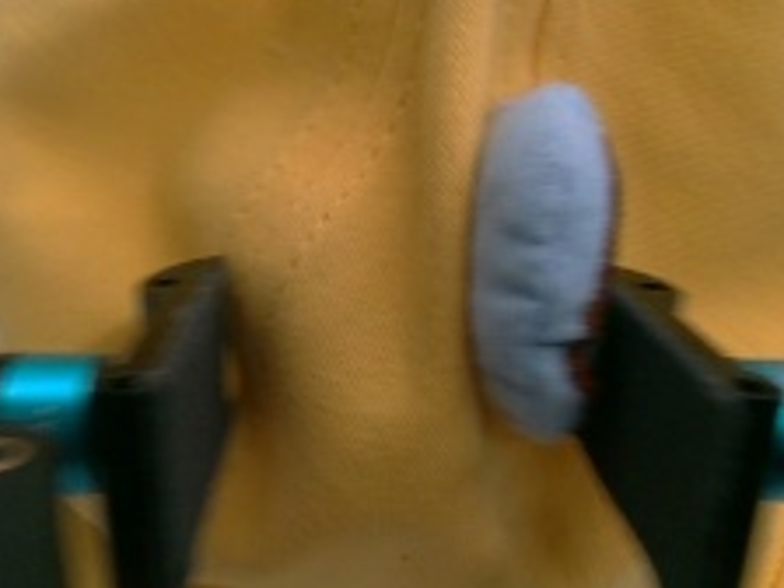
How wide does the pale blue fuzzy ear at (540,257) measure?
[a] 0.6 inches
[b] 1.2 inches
a

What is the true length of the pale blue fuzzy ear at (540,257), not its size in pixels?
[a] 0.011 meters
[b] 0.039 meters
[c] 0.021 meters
b

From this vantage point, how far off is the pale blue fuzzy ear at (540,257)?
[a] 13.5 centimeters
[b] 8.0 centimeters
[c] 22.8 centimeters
b

